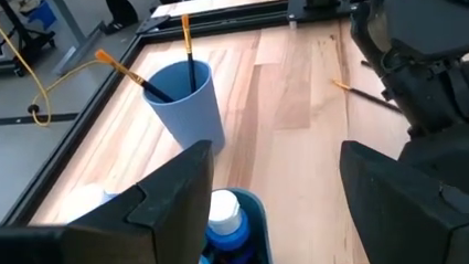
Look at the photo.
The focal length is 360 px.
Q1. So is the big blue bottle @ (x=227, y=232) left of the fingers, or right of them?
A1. left

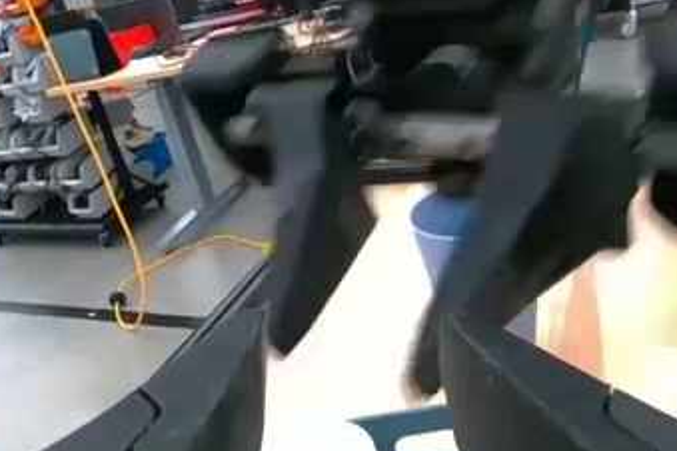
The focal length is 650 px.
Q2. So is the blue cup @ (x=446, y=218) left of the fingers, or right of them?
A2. right

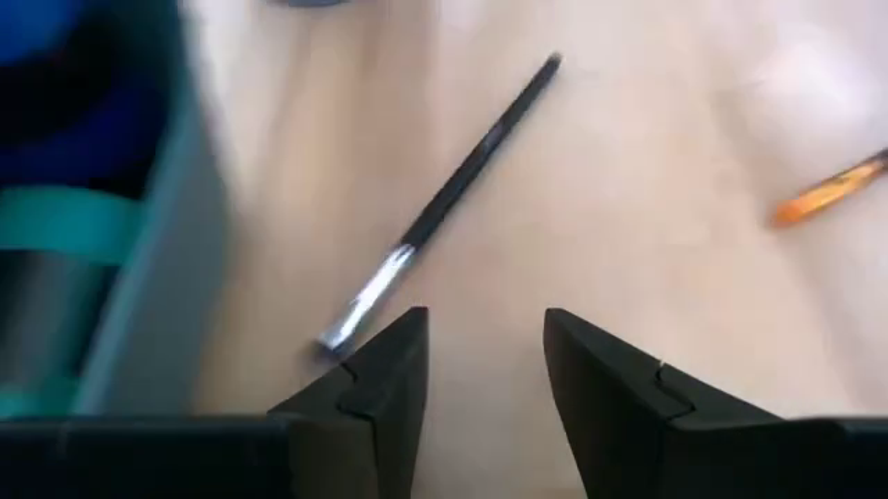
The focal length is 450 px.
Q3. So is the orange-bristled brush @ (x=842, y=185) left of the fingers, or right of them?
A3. right

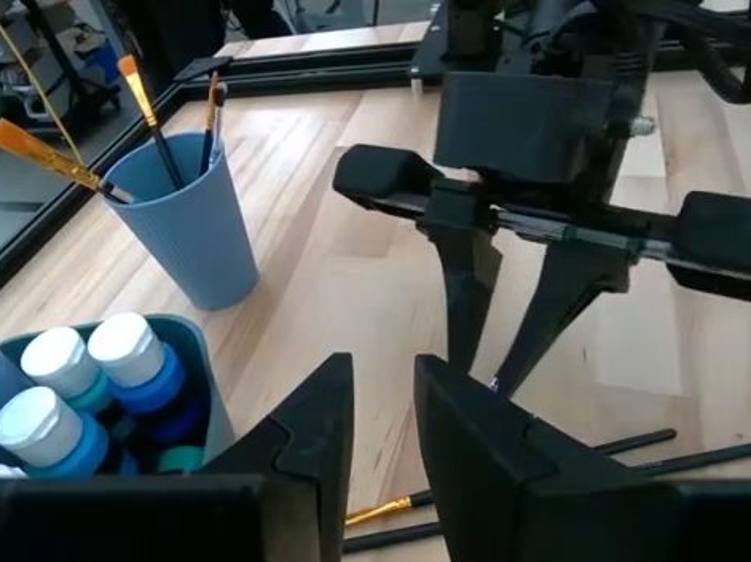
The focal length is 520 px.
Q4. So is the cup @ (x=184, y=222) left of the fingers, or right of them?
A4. left

